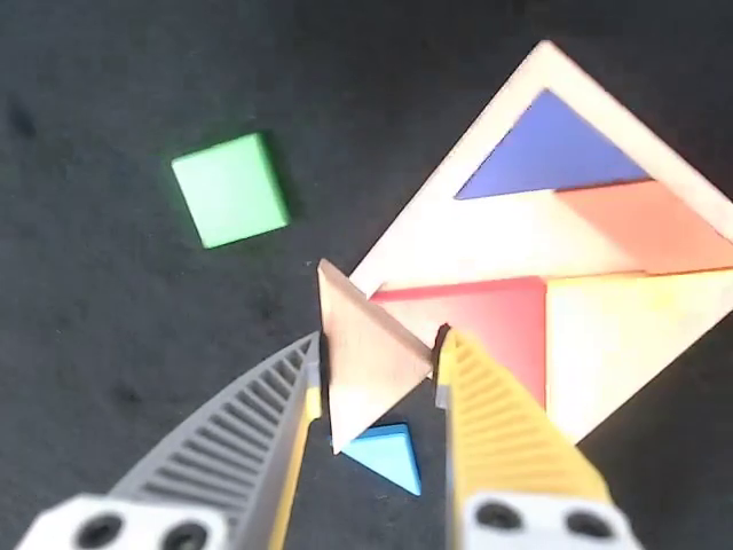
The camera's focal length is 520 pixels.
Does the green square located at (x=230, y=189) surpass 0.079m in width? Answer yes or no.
No.
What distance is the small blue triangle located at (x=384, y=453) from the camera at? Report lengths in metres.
0.229
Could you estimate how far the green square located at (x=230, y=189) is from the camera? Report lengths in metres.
0.194
